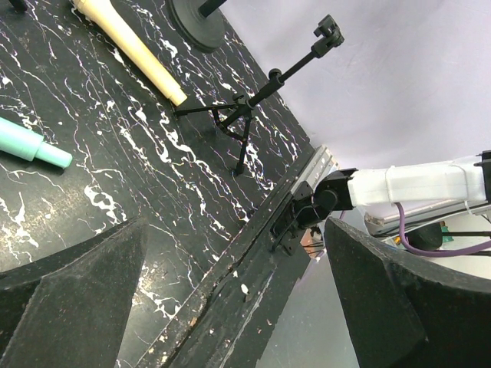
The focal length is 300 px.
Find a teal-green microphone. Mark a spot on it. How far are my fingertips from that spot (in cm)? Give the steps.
Where the fingertips would meet: at (236, 223), depth ~ 14.9 cm
Teal-green microphone: at (19, 141), depth ~ 32.1 cm
Ahead = object depth - fingertip depth = 32.1 - 14.9 = 17.2 cm
Right of the fingertips ~ -23.7 cm
Down from the fingertips ~ -6.7 cm
Distance = sqrt(ahead**2 + right**2 + down**2) = sqrt(17.2**2 + (-23.7)**2 + (-6.7)**2) = 30.0 cm
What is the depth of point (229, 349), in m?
0.431
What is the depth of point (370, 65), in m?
0.691
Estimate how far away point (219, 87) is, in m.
0.638
